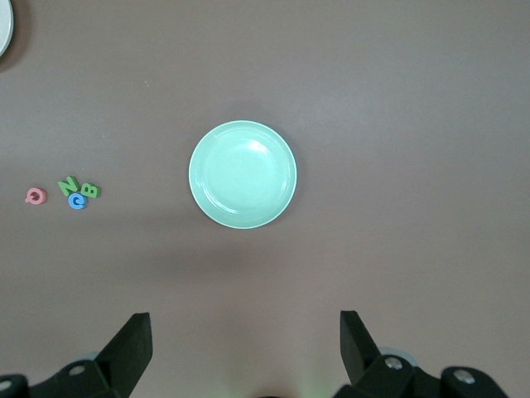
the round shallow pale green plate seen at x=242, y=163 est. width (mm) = 197
